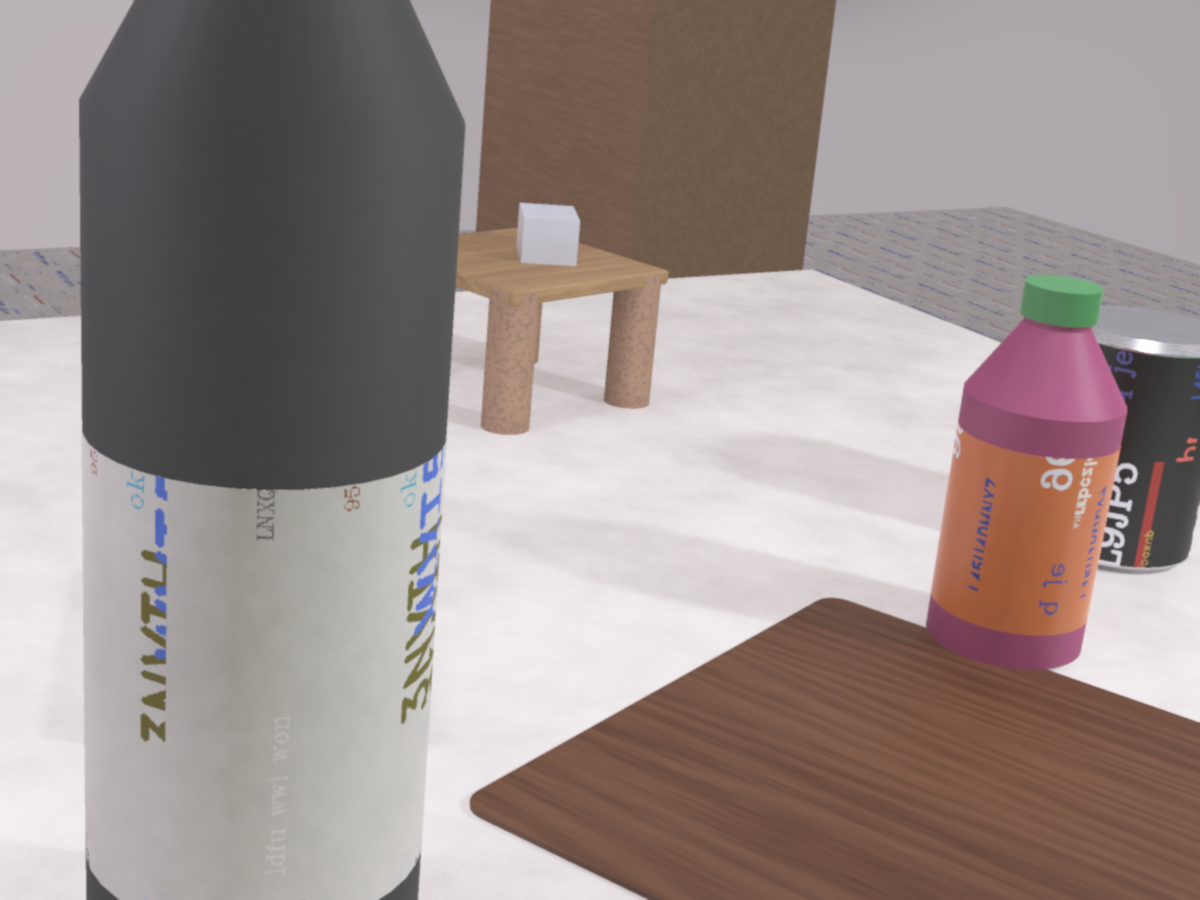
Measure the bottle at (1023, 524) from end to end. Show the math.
True span ≈ 15.5 cm
Endpoints: (1000, 666), (1065, 277)
Span in the image = √((1065 − 1000)² + (666 − 277)²) = 394 px
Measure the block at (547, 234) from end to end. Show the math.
True span ≈ 3.3 cm
Endpoints: (517, 232), (578, 236)
Span in the image = √((578 − 517)² + (236 − 232)²) = 61 px
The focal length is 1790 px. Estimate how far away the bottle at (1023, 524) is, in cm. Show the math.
Depth = focal length × true span / span in the image = 1790 × 15.5 / 394 = 70.4 cm
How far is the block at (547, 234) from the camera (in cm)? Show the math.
Depth = focal length × true span / span in the image = 1790 × 3.3 / 61 = 96.8 cm
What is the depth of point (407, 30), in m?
0.40
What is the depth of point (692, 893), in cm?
53.6
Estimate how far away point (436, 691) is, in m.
0.65
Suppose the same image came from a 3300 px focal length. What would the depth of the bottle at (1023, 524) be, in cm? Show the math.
Depth = focal length × true span / span in the image = 3300 × 15.5 / 394 = 129.8 cm
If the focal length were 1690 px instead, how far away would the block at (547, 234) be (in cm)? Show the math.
Depth = focal length × true span / span in the image = 1690 × 3.3 / 61 = 91.4 cm
